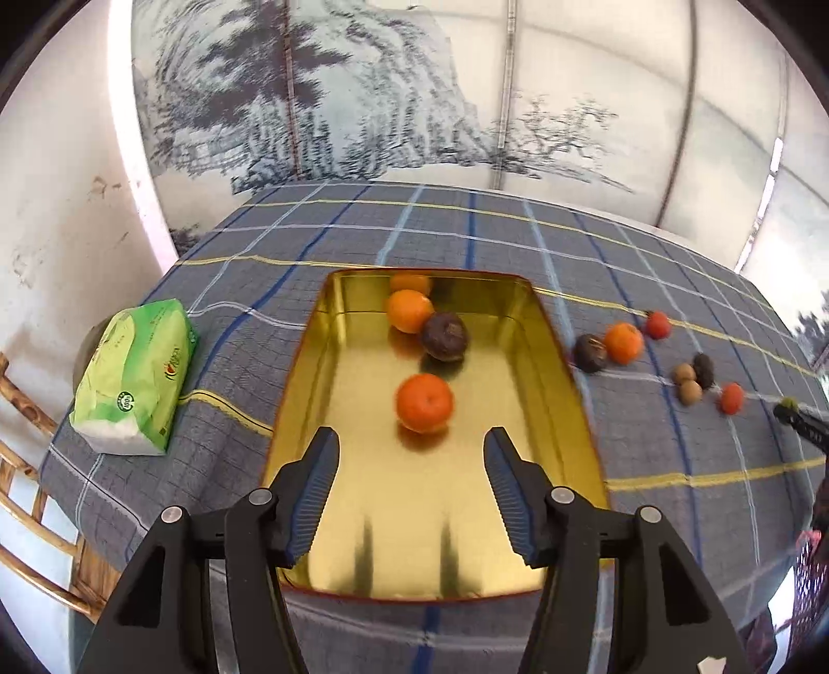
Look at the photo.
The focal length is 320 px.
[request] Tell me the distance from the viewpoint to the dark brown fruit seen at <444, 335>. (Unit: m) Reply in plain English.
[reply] The camera sees the dark brown fruit seen at <444, 335> at a depth of 0.241 m.
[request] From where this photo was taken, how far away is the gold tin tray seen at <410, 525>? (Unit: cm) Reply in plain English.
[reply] The gold tin tray seen at <410, 525> appears at a camera distance of 17.0 cm.
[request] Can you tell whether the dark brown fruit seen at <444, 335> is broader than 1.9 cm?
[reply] Yep
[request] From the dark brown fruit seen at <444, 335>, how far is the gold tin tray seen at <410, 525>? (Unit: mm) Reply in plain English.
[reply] The 3D distance between the dark brown fruit seen at <444, 335> and the gold tin tray seen at <410, 525> comes to 138 mm.
